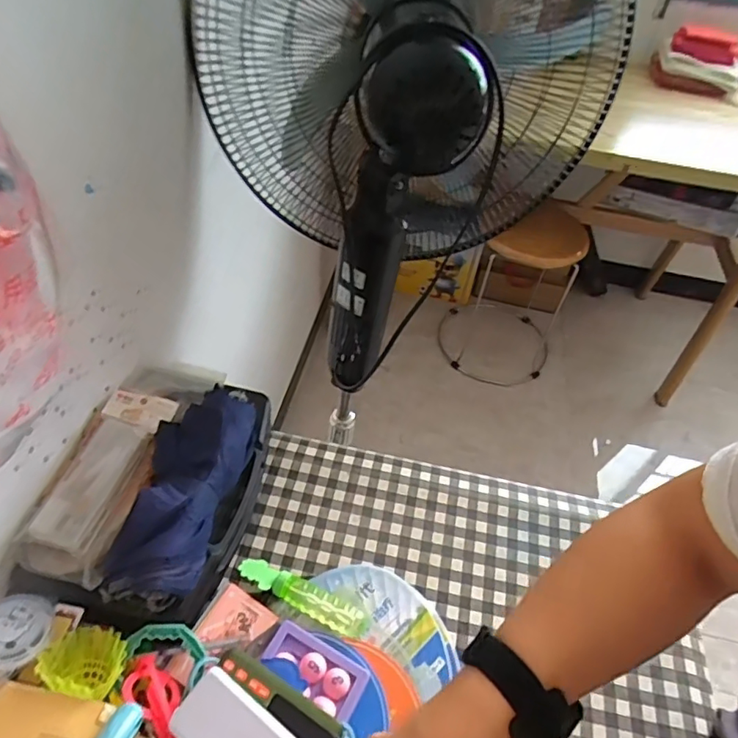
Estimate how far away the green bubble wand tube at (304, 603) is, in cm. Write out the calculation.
Edges: (241, 561), (366, 631)
True size ≈ 14.3 cm
Size in pixels = sqrt((366 - 241)^2 + (631 - 561)^2) = 143 px
Focal length ≈ 540 px
Distance = focal length * true size / size in pixels = 540 * 14.3 / 143 = 54.0 cm
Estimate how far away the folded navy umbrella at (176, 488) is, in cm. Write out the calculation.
Edges: (240, 391), (148, 610)
True size ≈ 22.2 cm
Size in pixels = sqrt((240 - 148)^2 + (610 - 391)^2) = 238 px
Distance = focal length * true size / size in pixels = 540 * 22.2 / 238 = 50.4 cm
